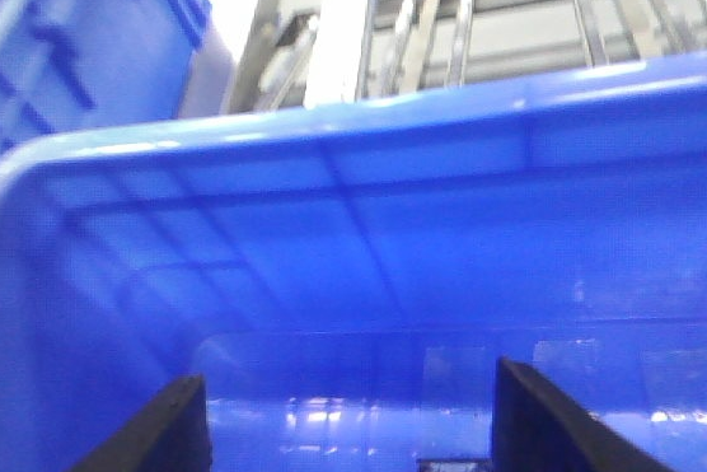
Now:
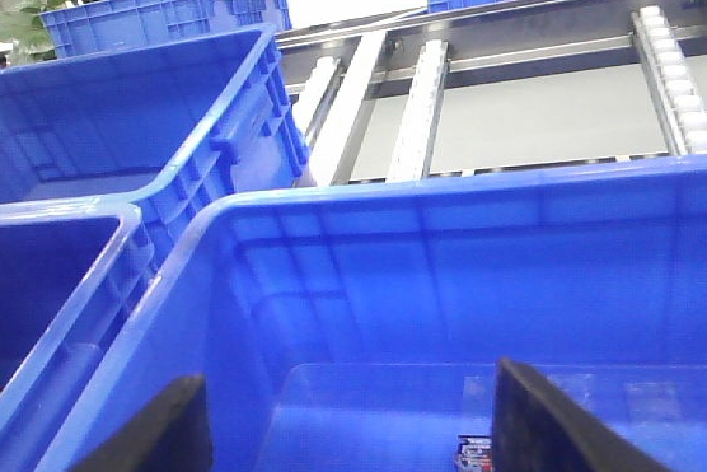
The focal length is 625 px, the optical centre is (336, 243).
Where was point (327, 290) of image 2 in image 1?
[219, 260]
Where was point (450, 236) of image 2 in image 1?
[385, 190]
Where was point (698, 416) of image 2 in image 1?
out of view
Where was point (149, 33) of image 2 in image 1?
out of view
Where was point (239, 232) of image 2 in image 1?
[61, 197]
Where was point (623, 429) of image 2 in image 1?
[639, 422]
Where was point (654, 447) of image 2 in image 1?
[684, 450]
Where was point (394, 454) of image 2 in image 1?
[334, 467]
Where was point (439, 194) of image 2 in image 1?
[355, 133]
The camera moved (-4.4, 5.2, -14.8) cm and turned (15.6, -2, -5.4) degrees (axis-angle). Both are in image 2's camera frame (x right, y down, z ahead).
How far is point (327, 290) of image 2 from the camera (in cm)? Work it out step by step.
Match in image 1: (219, 260)
Lens distortion: small
With the camera's turn undone = (219, 260) rotated by (-15.6, 2, 5.4) degrees = (228, 424)
Shift in y = 424 - 290 = 134 px
Pixels from centre = 424 - 243 = 181 px
Depth = (focal length * move down - pixels from centre * move ahead) / shift = (625 * 5.2 - 181 * (-14.8)) / 134 = (3250 - (-2678.8)) / 134 = 5928.8 / 134 = 44.2 cm
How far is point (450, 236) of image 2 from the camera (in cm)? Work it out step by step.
Match in image 1: (385, 190)
Lens distortion: small
With the camera's turn undone = (385, 190) rotated by (-15.6, 2, 5.4) degrees = (405, 368)
Shift in y = 368 - 236 = 132 px
Pixels from centre = 368 - 243 = 125 px
Depth = (focal length * move down - pixels from centre * move ahead) / shift = (625 * 5.2 - 125 * (-14.8)) / 132 = (3250 - (-1850)) / 132 = 5100 / 132 = 38.6 cm
